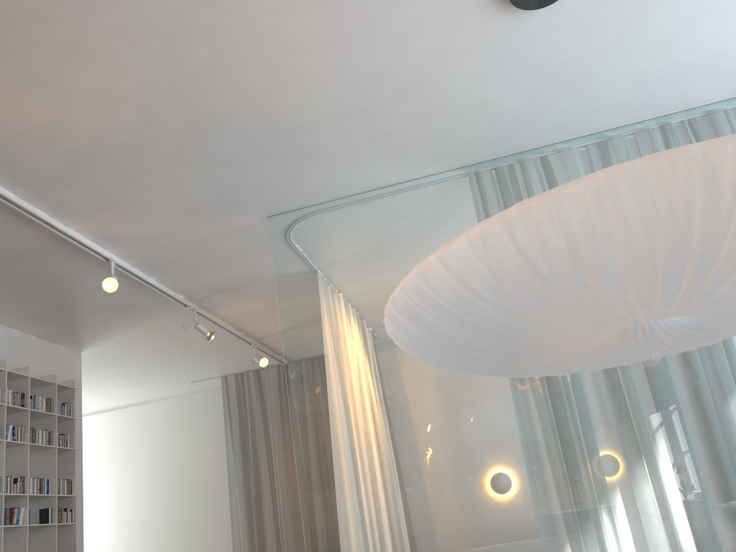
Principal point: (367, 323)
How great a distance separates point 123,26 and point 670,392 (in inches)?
104

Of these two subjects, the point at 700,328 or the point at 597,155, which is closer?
the point at 700,328

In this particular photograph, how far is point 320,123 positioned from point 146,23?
87 centimetres

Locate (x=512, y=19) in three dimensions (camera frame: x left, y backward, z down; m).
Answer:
(-0.55, -2.40, -1.15)

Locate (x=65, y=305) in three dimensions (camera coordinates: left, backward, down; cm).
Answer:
(205, -431, -12)

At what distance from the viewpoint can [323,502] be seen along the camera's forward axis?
120 inches

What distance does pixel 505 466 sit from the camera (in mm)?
2912

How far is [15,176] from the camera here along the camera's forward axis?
9.39 feet

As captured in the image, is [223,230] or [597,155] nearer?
[597,155]

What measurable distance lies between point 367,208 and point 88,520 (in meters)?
5.38

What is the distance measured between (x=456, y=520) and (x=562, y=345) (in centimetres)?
144

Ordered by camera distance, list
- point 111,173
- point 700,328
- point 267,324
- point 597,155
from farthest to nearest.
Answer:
point 267,324, point 597,155, point 111,173, point 700,328

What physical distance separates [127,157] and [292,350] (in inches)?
47.7

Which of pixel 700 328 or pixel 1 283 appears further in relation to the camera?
pixel 1 283

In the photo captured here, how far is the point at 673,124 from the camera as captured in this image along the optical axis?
3162 mm

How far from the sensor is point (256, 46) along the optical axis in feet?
7.67

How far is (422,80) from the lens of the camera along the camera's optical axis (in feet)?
8.73

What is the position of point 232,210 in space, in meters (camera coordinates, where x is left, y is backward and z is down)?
(0.73, -3.44, -0.61)

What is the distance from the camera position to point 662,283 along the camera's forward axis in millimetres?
1400

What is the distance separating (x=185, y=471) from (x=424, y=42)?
18.2 ft

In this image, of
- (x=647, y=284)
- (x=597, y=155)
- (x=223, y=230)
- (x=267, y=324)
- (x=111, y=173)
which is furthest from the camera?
(x=267, y=324)

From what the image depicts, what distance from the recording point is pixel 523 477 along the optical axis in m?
2.88

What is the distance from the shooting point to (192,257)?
391 cm
